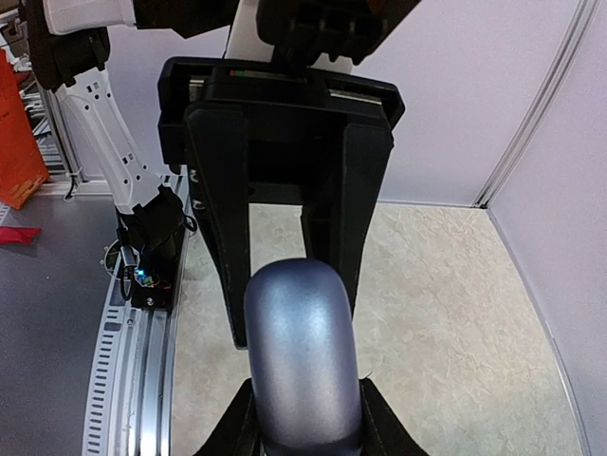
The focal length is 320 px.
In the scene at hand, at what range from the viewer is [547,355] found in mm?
489

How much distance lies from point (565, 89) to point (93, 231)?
3.351 feet

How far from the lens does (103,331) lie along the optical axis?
16.36 inches

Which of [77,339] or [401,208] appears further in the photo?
[401,208]

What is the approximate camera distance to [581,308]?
469 millimetres

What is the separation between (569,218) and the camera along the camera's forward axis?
519 millimetres

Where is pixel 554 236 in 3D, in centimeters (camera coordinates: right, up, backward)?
(54.5, -2.0, -56.2)

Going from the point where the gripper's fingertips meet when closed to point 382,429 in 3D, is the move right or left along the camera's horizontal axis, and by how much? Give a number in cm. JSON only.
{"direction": "right", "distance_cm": 1.7}

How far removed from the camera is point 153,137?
57.7 centimetres

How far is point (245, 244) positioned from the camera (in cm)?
9.7

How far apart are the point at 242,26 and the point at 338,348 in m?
0.11

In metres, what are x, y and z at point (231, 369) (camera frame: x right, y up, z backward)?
(-0.103, -0.201, -0.421)

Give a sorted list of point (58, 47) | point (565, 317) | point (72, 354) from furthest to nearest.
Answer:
point (565, 317) > point (72, 354) > point (58, 47)

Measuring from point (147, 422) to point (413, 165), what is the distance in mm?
700

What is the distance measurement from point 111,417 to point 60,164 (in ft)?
1.96

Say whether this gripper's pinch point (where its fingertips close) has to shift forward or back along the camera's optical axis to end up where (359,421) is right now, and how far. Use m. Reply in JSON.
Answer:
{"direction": "back", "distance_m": 0.022}

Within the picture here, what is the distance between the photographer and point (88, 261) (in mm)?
488

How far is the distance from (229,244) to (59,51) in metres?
0.35

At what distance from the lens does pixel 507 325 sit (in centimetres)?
53.0

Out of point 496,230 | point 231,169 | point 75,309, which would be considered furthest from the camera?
point 496,230

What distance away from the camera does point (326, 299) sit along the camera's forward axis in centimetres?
7.6

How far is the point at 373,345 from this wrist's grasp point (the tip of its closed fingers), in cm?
42.0

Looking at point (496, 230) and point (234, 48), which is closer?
point (234, 48)

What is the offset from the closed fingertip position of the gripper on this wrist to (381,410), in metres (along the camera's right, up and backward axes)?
(0.018, 0.007, 0.023)

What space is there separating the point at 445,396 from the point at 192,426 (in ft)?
1.24

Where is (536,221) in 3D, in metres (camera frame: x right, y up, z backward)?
(0.536, 0.011, -0.618)

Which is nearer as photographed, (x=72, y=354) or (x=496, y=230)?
(x=72, y=354)
